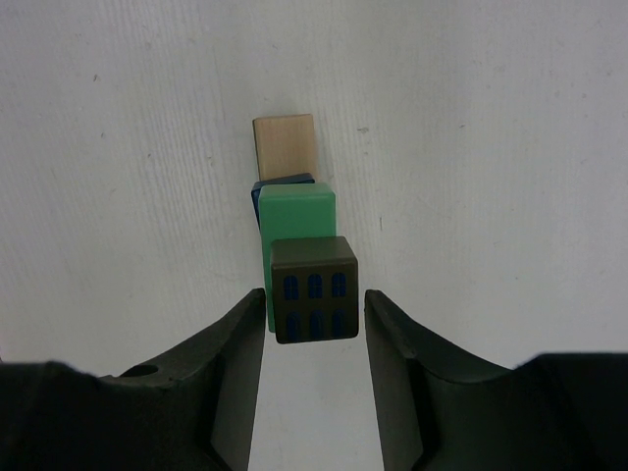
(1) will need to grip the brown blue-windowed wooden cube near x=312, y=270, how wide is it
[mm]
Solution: The brown blue-windowed wooden cube near x=312, y=270: about 28 mm.
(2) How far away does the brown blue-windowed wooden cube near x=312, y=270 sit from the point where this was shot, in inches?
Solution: Roughly 5.0 in.
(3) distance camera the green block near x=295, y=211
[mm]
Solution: The camera is 148 mm from the green block near x=295, y=211.
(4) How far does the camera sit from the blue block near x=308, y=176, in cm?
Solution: The depth is 19.5 cm.
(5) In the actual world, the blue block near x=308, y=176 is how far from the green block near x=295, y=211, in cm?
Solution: approx 5.2 cm
